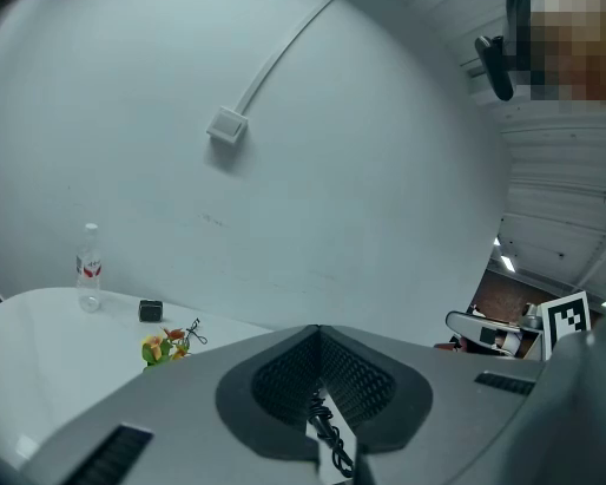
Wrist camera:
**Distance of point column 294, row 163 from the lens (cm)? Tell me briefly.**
Point column 294, row 163 is at a depth of 53.5 cm.

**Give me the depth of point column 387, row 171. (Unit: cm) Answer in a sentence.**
From where the picture was taken, point column 387, row 171 is about 61.9 cm away.

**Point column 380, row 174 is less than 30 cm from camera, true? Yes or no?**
no

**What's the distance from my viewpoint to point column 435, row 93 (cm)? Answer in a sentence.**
The range from the camera to point column 435, row 93 is 58.5 cm.

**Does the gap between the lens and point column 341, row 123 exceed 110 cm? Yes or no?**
no

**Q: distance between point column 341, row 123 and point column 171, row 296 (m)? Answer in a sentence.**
A straight line from point column 341, row 123 to point column 171, row 296 would be 0.827 m long.

